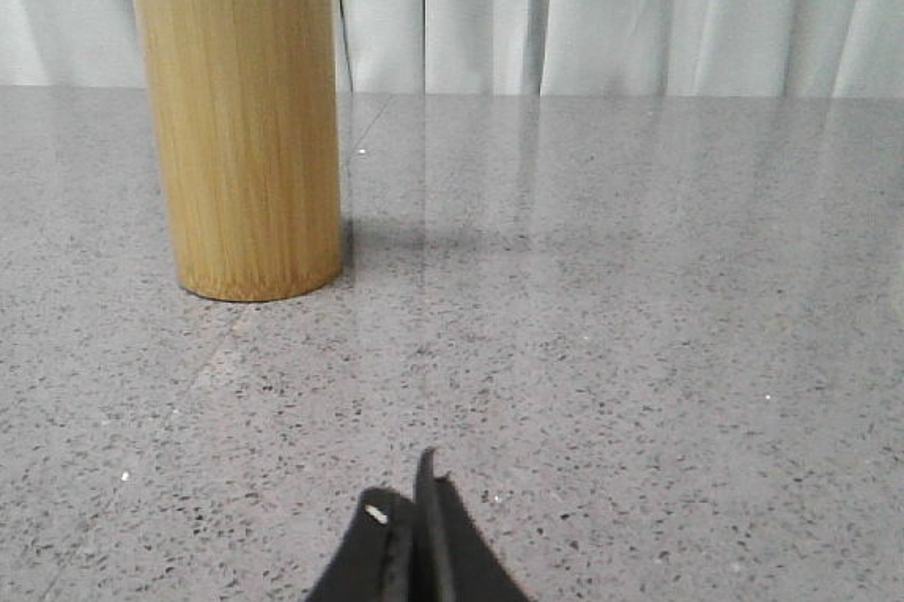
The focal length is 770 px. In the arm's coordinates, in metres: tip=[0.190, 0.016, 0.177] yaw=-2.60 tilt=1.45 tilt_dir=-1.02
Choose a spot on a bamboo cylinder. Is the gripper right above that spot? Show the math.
Bamboo cylinder: at (237, 44)
Where the gripper would land: below the picture
Offset right in the picture ≈ -0.062 m
Offset up in the picture ≈ 0.224 m
Picture right, in the arm's axes = (cos(yaw), sin(yaw)) = (cos(-2.60), sin(-2.60)) = (-0.857, -0.516)
Picture up, in the arm's axes = (-sin(yaw), cos(yaw)) = (0.516, -0.857)
Move = offset right × picture right + offset up × picture up = -0.062 × (-0.857, -0.516) + 0.224 × (0.516, -0.857) = (0.169, -0.160) m
Goal = tip + move = (0.190, 0.016) + (0.169, -0.160) = (0.359, -0.144) m
Distance to move = √(0.169² + (-0.160)²) = 0.233 m
Lined up (within 0.02 m)? 0.233 ≥ 0.02, so no
